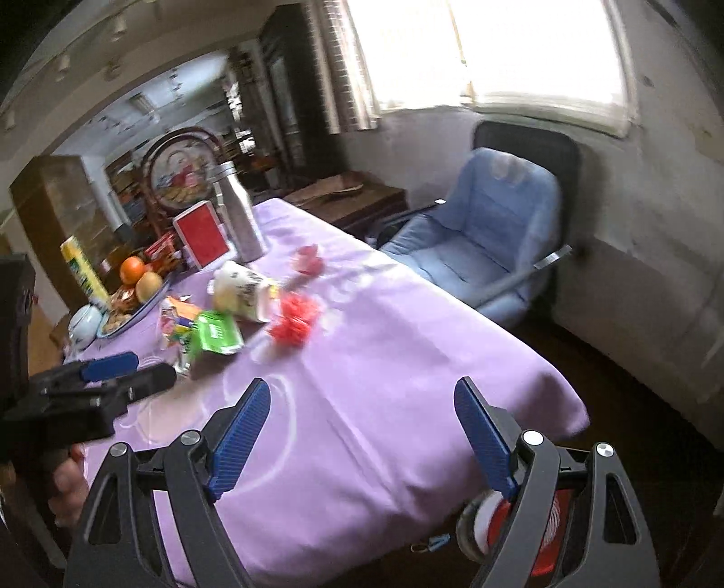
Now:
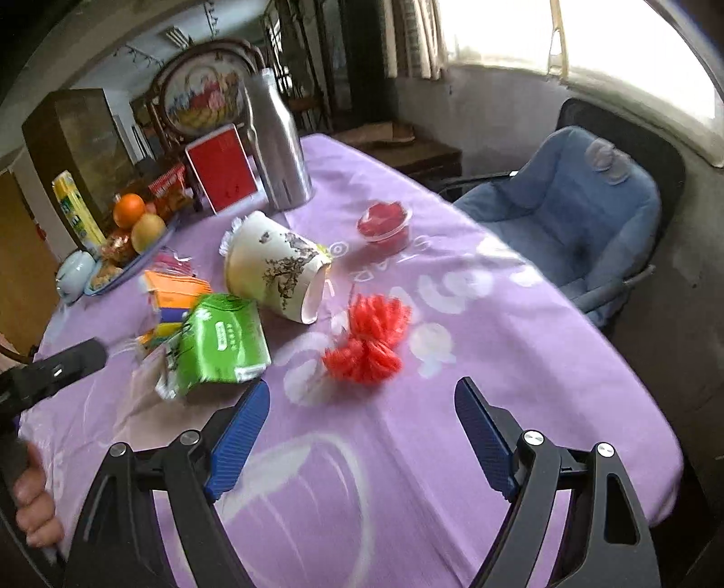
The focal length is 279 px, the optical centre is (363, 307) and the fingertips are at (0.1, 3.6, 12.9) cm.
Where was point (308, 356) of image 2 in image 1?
[264, 338]
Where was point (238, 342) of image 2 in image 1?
[223, 335]
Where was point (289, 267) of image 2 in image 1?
[250, 289]
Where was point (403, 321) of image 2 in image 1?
[313, 308]
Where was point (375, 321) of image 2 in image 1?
[293, 307]
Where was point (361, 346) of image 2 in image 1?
[287, 321]
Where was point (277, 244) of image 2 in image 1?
[241, 277]
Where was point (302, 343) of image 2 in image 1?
[261, 332]
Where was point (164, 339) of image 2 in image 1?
[180, 335]
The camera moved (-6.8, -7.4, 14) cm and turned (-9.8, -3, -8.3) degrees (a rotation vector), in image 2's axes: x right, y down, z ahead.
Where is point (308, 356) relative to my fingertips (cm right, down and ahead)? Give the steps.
Match in image 1: (264, 338)
Lens distortion: small
With the camera's turn undone = (264, 338) rotated by (9.8, 3, 8.3) degrees = (280, 277)
Shift in y = 277 - 356 = -79 px
Pixels from centre = 277 - 307 = -30 px
Depth = (focal length * move down - pixels from centre * move ahead) / shift = (279 * (-7.4) - (-30) * 14) / (-79) = (-2064.6 - (-420)) / (-79) = -1644.6 / (-79) = 20.8 cm
Right of the camera = (x - centre x) * depth / focal length = (308 - 363) * 20.8 / 279 = -4.1 cm
Down from the camera = (y - centre y) * depth / focal length = (356 - 307) * 20.8 / 279 = 3.7 cm
Offset = (right, down, depth) - fingertips = (-4.1, 3.7, 20.8) - (0.1, 3.6, 12.9) = (-4.2, 0.1, 7.9) cm
Between the fingers? no
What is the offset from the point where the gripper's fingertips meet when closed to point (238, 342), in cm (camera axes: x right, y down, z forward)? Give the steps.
Match in image 1: (223, 335)
Lens distortion: small
With the camera's turn undone = (223, 335) rotated by (9.8, 3, 8.3) degrees = (241, 268)
Shift in y = 268 - 342 = -74 px
Pixels from centre = 268 - 307 = -39 px
Depth = (focal length * move down - pixels from centre * move ahead) / shift = (279 * (-7.4) - (-39) * 14) / (-74) = (-2064.6 - (-546)) / (-74) = -1518.6 / (-74) = 20.5 cm
Right of the camera ~ -9.9 cm
Down from the camera ~ 2.7 cm
Offset = (right, down, depth) - fingertips = (-9.9, 2.7, 20.5) - (0.1, 3.6, 12.9) = (-10.0, -0.9, 7.6) cm
Between the fingers? no
